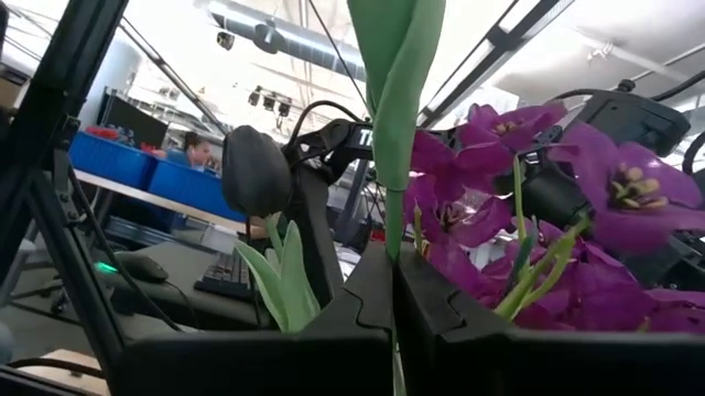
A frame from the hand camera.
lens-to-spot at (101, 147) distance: 1.82 m
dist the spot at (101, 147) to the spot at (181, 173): 0.40 m
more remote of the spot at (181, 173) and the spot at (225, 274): The spot at (181, 173)
